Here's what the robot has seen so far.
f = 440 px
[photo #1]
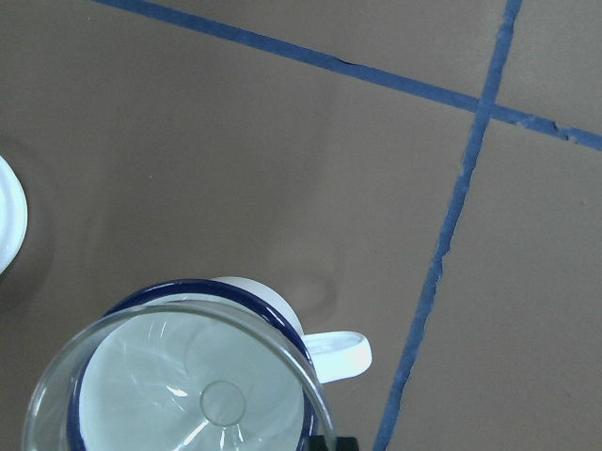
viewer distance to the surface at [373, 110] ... 29.0 centimetres
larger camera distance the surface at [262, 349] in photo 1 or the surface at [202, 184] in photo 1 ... the surface at [202, 184] in photo 1
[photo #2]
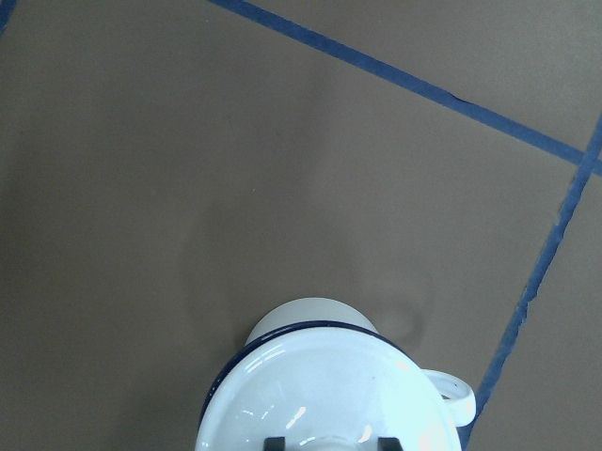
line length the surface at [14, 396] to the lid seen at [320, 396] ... 24.5 centimetres
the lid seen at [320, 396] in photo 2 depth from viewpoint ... 17.0 centimetres
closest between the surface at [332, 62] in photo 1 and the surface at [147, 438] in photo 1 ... the surface at [147, 438] in photo 1
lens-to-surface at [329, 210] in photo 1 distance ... 28.9 centimetres
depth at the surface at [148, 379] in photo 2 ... 29.7 centimetres
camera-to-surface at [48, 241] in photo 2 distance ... 29.4 centimetres
